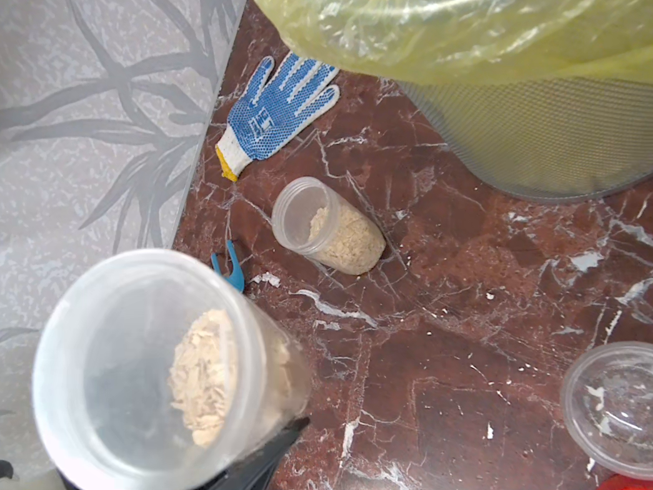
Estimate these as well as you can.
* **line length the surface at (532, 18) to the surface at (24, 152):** 62.8 centimetres
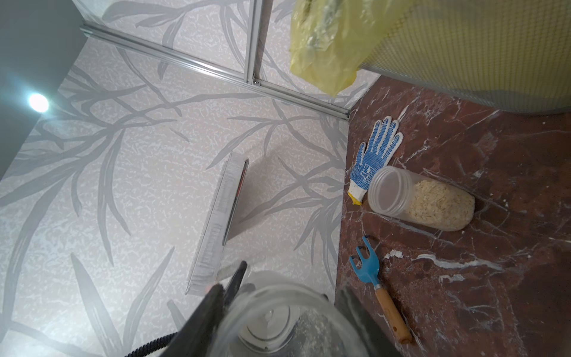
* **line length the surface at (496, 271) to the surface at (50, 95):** 106.5 centimetres
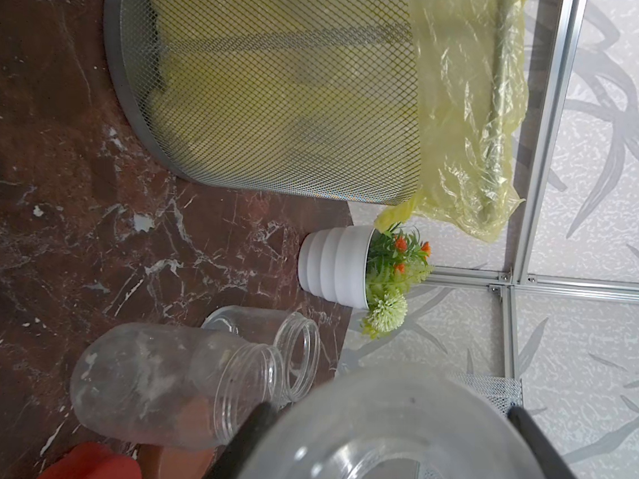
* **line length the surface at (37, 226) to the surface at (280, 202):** 30.2 centimetres
